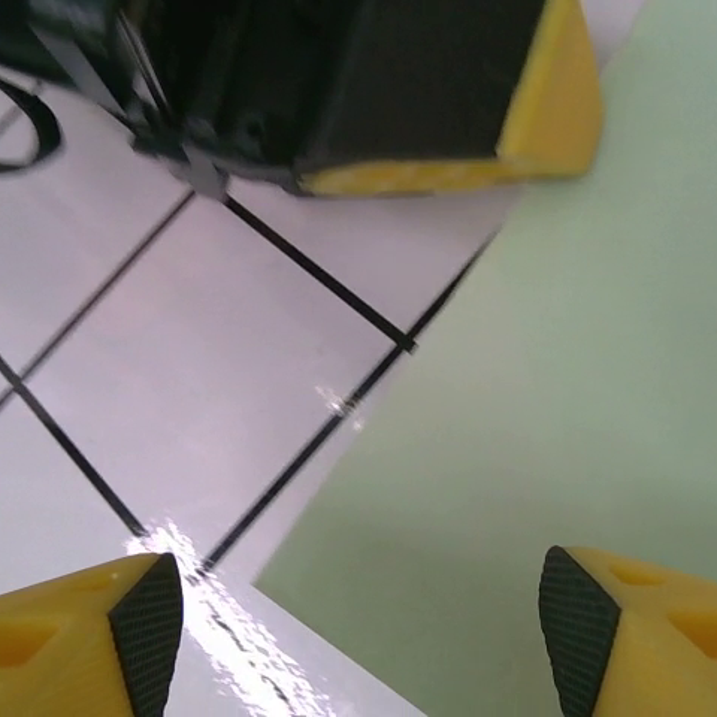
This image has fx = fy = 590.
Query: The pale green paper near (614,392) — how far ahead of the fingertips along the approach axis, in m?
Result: Roughly 0.077 m ahead of the tips.
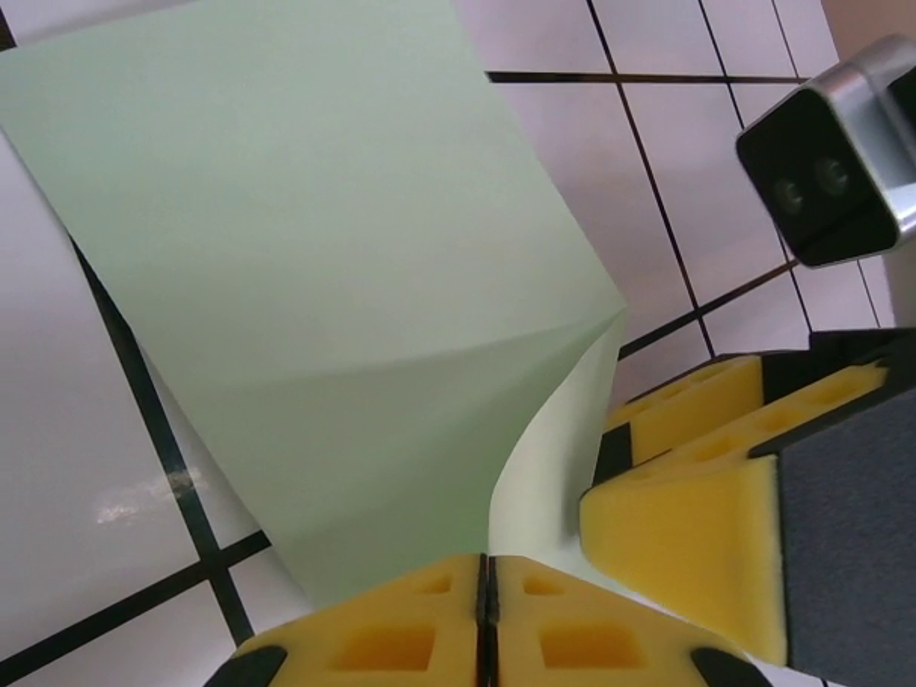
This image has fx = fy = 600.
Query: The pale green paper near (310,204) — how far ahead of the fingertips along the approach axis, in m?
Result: Roughly 0.078 m ahead of the tips.
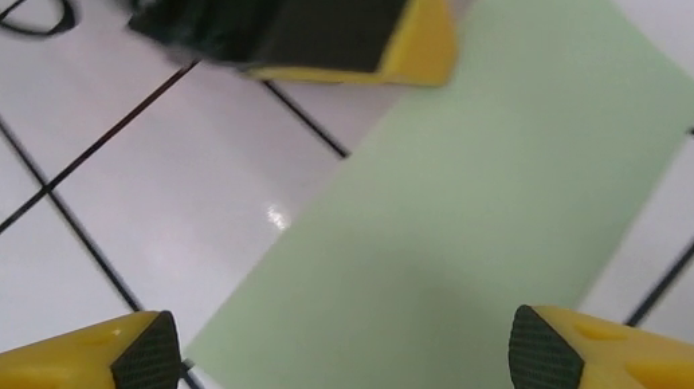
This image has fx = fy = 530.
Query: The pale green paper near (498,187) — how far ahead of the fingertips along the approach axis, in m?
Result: Roughly 0.102 m ahead of the tips.
